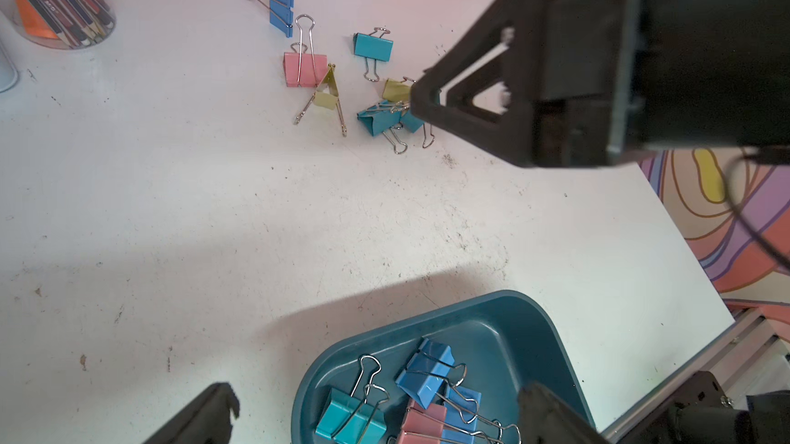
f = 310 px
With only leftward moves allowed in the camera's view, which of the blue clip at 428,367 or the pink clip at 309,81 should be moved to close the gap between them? the blue clip
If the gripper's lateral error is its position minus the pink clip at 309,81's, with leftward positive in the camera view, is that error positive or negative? negative
